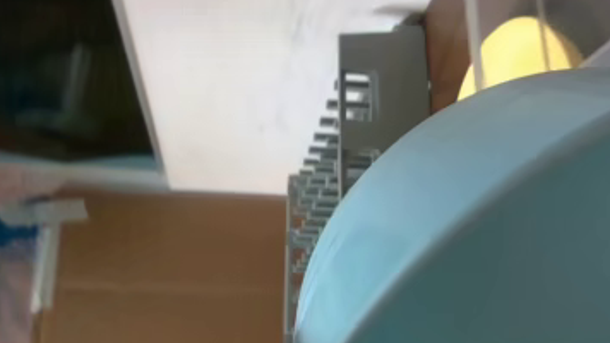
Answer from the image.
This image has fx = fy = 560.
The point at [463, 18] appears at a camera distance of 0.540 m.
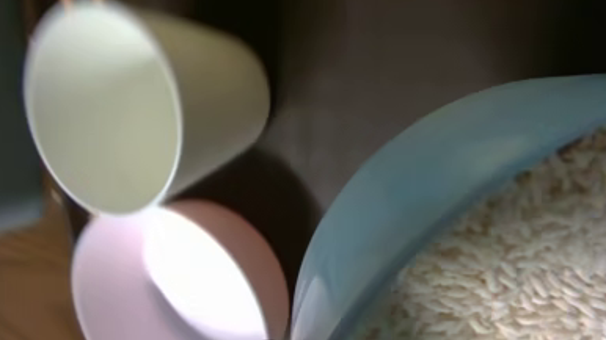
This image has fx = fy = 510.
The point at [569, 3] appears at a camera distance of 0.188 m.
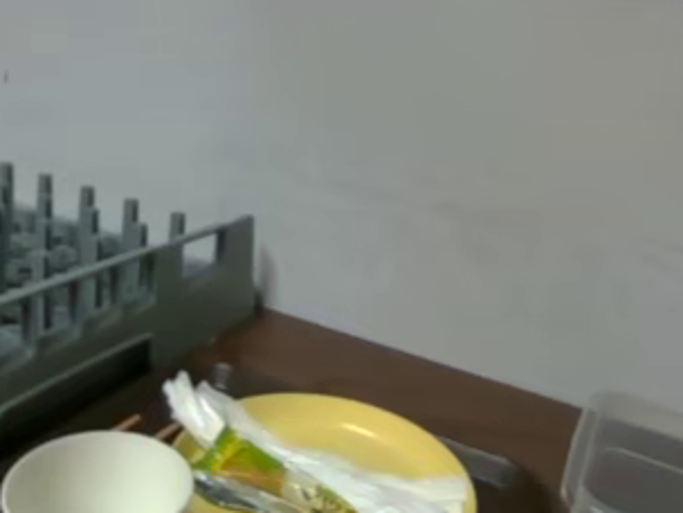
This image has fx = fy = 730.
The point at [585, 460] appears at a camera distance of 0.341 m.
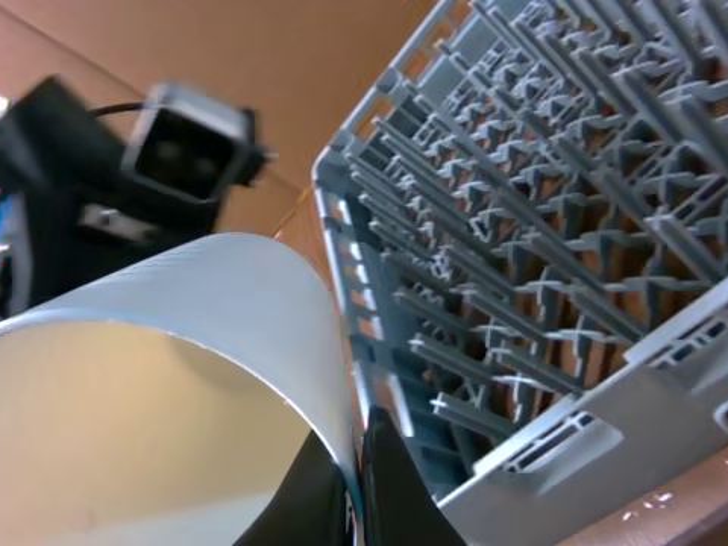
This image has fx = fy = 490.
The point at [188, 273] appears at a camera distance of 0.093 m.
